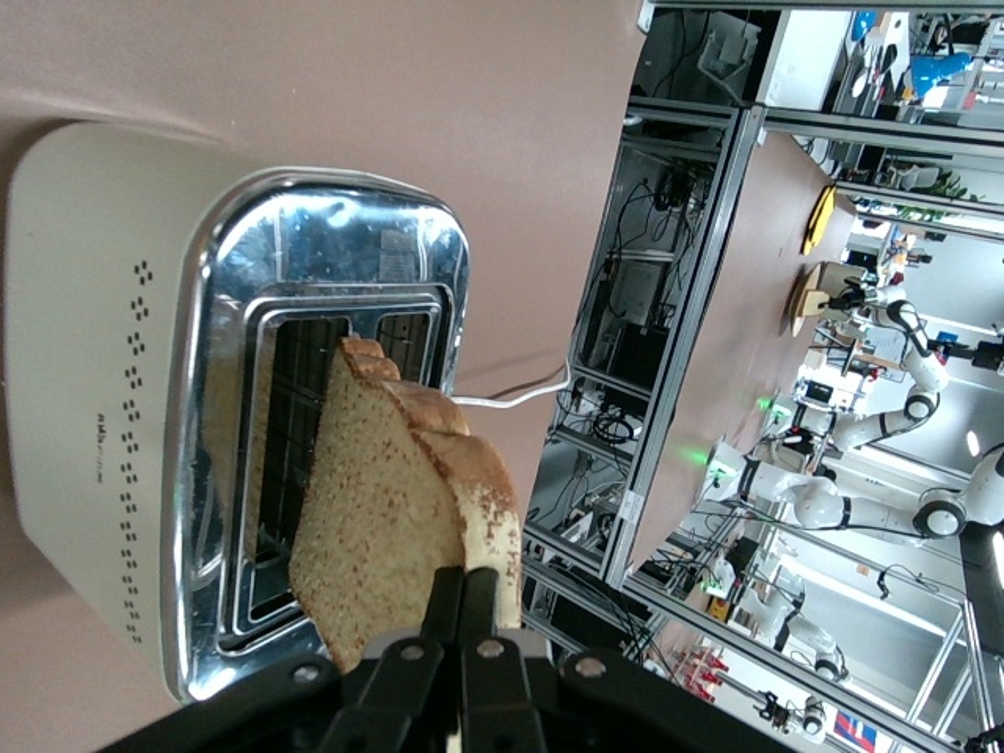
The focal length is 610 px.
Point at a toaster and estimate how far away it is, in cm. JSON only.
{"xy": [190, 278], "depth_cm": 19.8}
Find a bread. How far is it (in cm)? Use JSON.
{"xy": [410, 494], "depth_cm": 17.7}
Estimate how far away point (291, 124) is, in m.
0.398
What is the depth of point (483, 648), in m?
0.116
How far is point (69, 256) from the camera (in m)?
0.243
